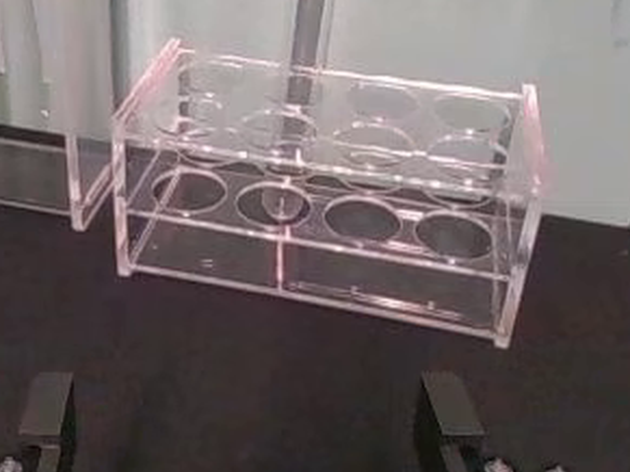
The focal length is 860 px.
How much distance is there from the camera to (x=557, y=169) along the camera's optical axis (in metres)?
0.391

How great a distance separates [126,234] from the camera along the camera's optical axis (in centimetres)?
33.5

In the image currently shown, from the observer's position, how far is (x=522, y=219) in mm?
329

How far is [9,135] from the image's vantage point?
0.415m

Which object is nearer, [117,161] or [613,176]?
[117,161]

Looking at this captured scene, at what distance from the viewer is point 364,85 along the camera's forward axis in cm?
36.4

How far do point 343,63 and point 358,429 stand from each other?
161mm

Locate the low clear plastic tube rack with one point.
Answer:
(321,193)

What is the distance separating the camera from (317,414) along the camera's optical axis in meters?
0.298

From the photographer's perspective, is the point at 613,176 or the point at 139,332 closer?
the point at 139,332

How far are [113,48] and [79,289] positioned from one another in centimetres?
12.6

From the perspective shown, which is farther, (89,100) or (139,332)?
(89,100)

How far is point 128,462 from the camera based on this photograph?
0.274 metres

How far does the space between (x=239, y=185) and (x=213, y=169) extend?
1.6cm

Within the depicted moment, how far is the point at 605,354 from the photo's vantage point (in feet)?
1.106

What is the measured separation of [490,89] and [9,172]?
22.1 centimetres

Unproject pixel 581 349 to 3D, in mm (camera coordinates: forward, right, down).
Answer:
(338, 98, 41)

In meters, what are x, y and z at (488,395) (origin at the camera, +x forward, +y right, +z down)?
(0.315, 0.059, 0.054)
